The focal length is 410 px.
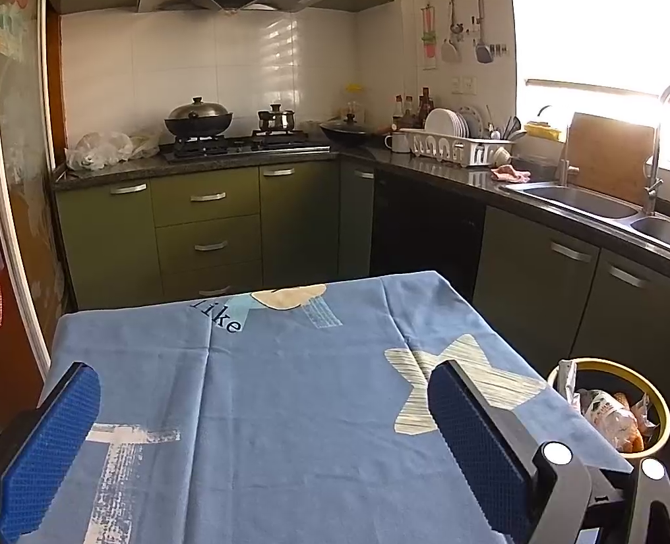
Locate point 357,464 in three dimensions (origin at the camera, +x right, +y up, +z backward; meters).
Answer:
(0.028, -0.183, -0.358)

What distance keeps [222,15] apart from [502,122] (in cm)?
151.9

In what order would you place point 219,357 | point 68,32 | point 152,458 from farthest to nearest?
point 68,32 > point 219,357 > point 152,458

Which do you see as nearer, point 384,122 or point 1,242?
point 1,242

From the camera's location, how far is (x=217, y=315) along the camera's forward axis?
0.57 m

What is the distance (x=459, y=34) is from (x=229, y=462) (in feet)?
6.51

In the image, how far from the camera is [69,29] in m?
1.44

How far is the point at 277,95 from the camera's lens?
2.10m

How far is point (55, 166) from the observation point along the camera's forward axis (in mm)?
1416

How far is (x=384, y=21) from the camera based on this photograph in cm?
197.4

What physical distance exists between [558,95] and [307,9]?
1472 mm

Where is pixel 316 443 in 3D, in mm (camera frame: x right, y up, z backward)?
(-13, -171, -380)

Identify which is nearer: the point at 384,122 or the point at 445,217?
the point at 445,217

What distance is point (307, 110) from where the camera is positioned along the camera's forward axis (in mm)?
2223

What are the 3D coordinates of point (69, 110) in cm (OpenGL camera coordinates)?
(-129.5, 81.9, -159.2)

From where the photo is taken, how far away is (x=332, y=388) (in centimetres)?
46.2

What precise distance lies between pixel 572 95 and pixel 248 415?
1.63m

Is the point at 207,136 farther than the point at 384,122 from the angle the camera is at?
No

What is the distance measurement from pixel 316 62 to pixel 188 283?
1.46 m

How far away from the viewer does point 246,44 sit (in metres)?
1.92

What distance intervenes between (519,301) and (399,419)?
2.726ft

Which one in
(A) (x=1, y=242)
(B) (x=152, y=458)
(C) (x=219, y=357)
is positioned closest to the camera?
(B) (x=152, y=458)

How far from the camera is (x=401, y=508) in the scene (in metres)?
0.31
